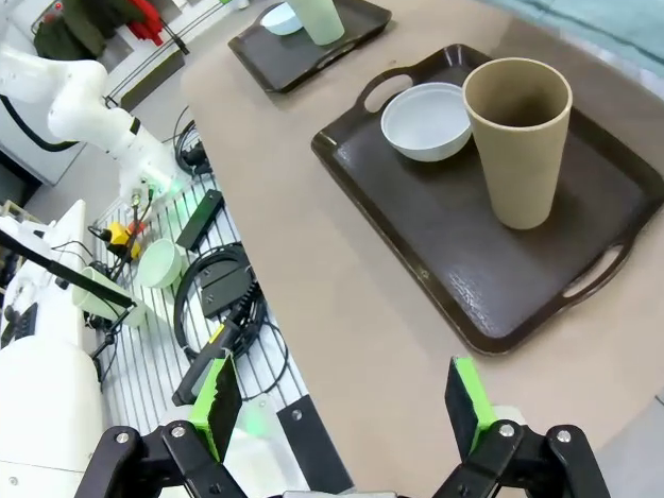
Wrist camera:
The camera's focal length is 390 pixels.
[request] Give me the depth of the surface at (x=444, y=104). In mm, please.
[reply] 450 millimeters.
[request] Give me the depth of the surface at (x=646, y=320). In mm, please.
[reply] 272 millimeters.
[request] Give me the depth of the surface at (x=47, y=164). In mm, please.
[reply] 3510 millimeters.
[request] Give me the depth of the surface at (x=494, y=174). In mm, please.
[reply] 311 millimeters.
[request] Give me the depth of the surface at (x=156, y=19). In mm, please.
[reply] 3066 millimeters.
